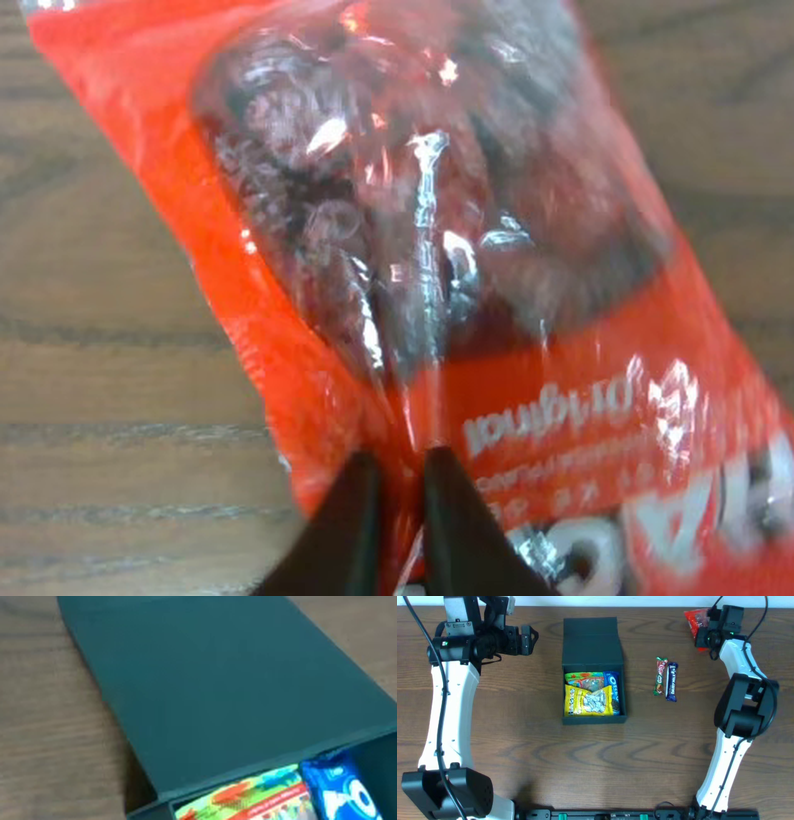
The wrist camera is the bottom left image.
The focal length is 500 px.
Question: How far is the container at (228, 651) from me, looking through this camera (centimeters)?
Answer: 39.9 centimeters.

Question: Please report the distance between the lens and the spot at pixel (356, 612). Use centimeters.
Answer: 51.7 centimeters.

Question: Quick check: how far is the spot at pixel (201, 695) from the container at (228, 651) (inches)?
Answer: 2.3 inches.

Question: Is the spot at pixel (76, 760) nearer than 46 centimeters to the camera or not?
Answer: Yes.

